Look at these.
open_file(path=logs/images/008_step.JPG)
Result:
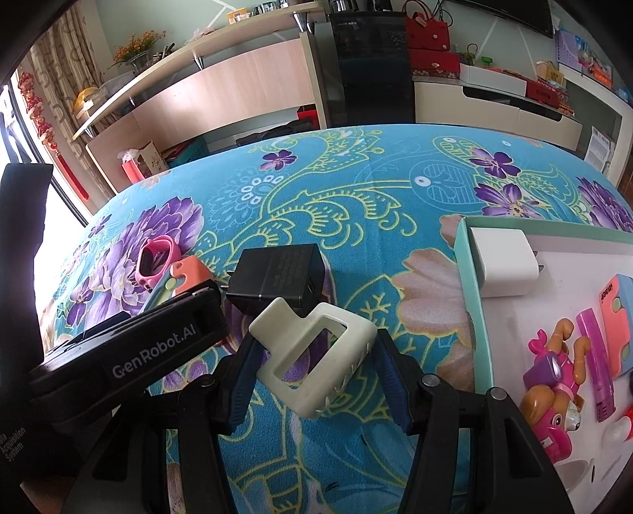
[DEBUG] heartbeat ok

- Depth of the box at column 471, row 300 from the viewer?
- 108 mm.
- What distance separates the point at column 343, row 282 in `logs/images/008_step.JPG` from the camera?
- 153 mm.
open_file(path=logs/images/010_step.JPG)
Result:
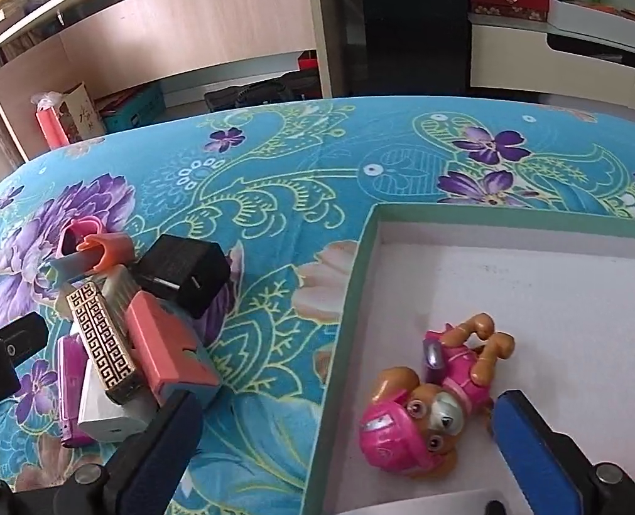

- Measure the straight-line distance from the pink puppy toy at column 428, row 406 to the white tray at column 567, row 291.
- 122 mm.
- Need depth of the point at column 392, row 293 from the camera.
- 208 mm.
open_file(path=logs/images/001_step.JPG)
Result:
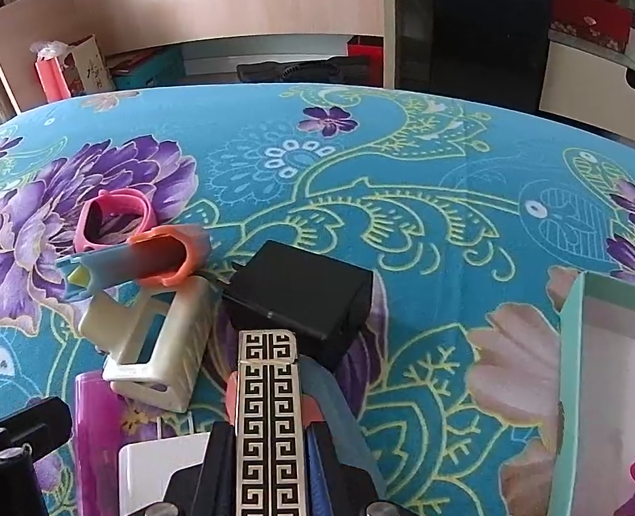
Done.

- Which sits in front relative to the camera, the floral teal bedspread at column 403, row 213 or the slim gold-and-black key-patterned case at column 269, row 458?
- The slim gold-and-black key-patterned case.
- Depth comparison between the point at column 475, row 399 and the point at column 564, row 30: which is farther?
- The point at column 564, row 30.
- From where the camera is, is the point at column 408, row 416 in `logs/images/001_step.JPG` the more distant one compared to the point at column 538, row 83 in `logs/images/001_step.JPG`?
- Nope.
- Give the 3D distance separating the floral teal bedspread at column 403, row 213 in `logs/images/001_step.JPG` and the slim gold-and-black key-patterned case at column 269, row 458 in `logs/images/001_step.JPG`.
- 161 mm.
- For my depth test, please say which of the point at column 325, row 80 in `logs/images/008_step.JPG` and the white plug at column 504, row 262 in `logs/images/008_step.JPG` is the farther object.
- The point at column 325, row 80 in `logs/images/008_step.JPG`.
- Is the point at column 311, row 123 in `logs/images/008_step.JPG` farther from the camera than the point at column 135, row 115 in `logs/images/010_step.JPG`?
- Nope.
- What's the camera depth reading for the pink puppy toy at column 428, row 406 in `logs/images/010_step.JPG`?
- 128 mm.
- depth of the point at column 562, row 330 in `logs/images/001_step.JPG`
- 165 mm.
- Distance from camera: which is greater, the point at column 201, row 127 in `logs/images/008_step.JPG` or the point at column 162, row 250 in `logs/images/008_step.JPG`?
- The point at column 201, row 127 in `logs/images/008_step.JPG`.
